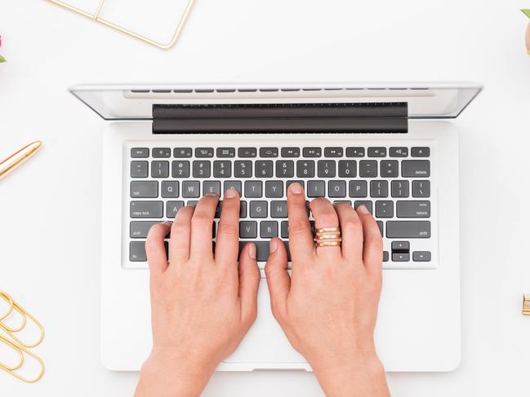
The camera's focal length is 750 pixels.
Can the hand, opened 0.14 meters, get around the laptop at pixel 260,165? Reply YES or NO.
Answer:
NO.
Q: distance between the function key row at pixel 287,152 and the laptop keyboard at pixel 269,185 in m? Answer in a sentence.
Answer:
The distance separating the function key row at pixel 287,152 and the laptop keyboard at pixel 269,185 is roughly 0.035 meters.
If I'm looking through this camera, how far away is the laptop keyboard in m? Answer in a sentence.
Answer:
The picture puts the laptop keyboard at a depth of 0.686 meters.
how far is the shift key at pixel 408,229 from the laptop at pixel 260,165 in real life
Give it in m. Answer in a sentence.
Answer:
Between the laptop at pixel 260,165 and the shift key at pixel 408,229, the distance is 0.146 meters.
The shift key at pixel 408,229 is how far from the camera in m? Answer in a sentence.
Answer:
The shift key at pixel 408,229 appears at a camera distance of 0.681 meters.
